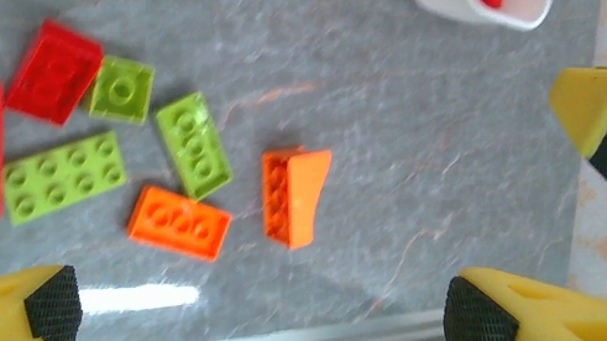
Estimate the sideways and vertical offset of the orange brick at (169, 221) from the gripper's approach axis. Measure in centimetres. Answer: 5.7 to the left, 12.1 down
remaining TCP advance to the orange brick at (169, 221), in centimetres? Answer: 16.9
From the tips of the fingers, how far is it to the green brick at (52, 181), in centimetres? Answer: 19.9
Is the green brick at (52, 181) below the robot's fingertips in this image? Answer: no
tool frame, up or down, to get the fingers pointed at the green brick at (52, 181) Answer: down
